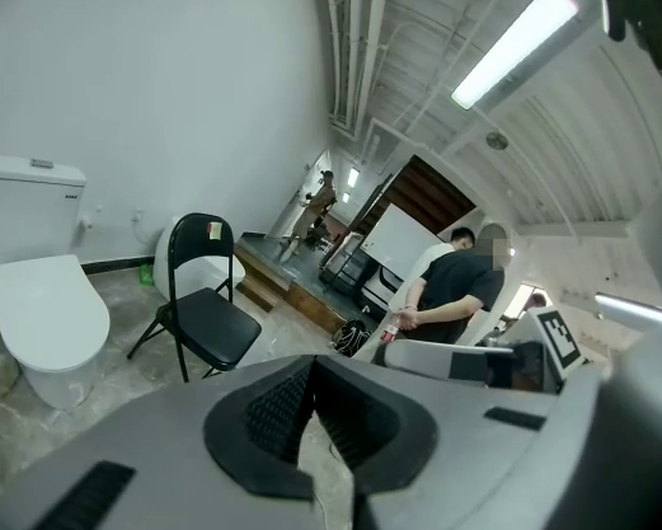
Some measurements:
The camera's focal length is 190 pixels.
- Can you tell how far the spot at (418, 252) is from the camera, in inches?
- 116.9 in from the camera.
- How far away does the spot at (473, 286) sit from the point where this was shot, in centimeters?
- Looks like 84.4 cm.
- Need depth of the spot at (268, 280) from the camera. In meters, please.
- Somewhere near 2.260 m.
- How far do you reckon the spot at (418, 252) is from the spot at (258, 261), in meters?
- roughly 2.436 m
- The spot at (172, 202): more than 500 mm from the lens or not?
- yes
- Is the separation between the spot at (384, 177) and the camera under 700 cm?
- yes
